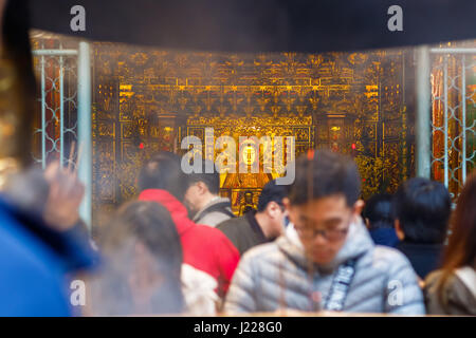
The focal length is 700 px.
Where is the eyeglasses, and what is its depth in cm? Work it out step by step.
Pixel: (324, 233)
Opposite edges: (297, 232), (346, 233)
Span in the image = √((346 - 297)² + (233 - 232)²) = 49 px
Real span ≈ 14.1 cm
Depth = focal length · real span / span in the image = 700 · 14.1 / 49 = 201.4 cm
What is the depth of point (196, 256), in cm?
216.5
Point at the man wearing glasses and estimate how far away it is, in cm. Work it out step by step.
Pixel: (325, 252)
Opposite edges: (246, 252), (409, 265)
Span in the image = √((409 - 246)² + (265 - 252)²) = 164 px
Real span ≈ 47.0 cm
Depth = focal length · real span / span in the image = 700 · 47.0 / 164 = 200.6 cm
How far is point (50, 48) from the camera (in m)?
2.52
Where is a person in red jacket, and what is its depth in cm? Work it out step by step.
Pixel: (190, 233)
Opposite edges: (149, 160), (229, 284)
Span in the image = √((229 - 149)² + (284 - 160)²) = 148 px
Real span ≈ 47.4 cm
Depth = focal length · real span / span in the image = 700 · 47.4 / 148 = 224.2 cm
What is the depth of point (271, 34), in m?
2.39
